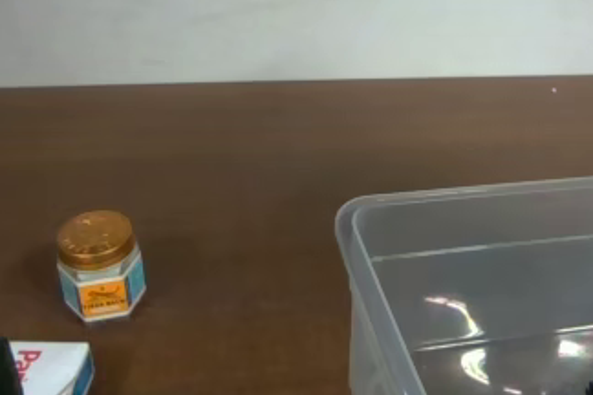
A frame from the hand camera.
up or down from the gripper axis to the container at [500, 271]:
Down
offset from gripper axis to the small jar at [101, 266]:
10.9 cm left, then 11.4 cm down
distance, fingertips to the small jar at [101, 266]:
23.8 cm
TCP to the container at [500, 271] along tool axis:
17.0 cm
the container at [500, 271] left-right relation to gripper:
Right
